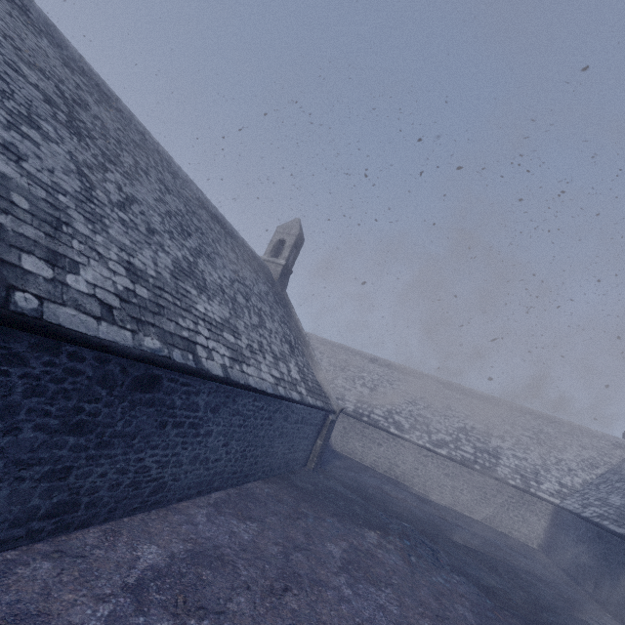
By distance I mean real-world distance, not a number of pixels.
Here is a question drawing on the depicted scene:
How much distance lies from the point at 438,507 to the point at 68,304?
71.2ft

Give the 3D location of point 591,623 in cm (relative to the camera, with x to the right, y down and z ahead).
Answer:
(912, 1017, 1022)

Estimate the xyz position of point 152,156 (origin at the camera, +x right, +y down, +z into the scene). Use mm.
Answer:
(-5137, -5012, 10055)

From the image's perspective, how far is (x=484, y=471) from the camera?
811 inches

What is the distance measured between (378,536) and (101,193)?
468 inches

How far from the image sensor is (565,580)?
46.8 feet

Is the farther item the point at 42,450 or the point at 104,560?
the point at 104,560

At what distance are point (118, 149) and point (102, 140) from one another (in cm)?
58

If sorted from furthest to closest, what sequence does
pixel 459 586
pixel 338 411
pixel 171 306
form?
pixel 338 411, pixel 459 586, pixel 171 306

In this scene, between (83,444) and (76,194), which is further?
(76,194)

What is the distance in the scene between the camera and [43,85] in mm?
6137

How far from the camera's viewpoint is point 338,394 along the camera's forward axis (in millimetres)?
26328

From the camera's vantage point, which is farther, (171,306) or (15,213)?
(171,306)

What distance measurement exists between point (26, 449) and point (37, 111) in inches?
220

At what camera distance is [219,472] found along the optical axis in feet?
26.6

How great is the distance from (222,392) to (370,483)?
13609 millimetres

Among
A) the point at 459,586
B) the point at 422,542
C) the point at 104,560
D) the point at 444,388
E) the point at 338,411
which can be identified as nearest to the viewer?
the point at 104,560

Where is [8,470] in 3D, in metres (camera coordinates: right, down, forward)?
(-3.70, 1.92, 3.80)

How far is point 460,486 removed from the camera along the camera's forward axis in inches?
819

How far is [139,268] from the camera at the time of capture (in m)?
5.90

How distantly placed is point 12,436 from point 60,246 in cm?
247

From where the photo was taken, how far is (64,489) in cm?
451

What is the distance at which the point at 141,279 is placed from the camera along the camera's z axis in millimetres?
5777
